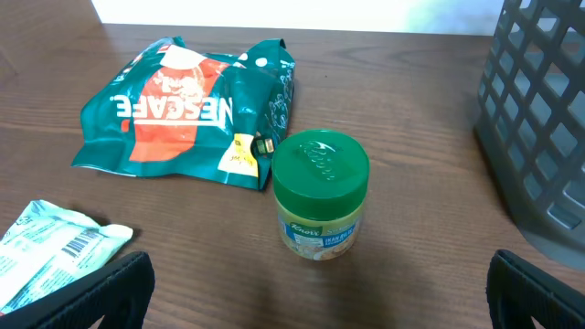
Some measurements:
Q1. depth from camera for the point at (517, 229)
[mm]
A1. Depth: 251 mm.

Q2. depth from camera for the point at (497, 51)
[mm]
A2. Depth: 292 mm.

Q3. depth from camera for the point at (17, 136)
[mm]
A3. Depth: 364 mm.

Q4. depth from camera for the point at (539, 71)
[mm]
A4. Depth: 216 mm.

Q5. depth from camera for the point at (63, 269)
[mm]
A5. Depth: 210 mm.

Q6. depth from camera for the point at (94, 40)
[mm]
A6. Depth: 566 mm.

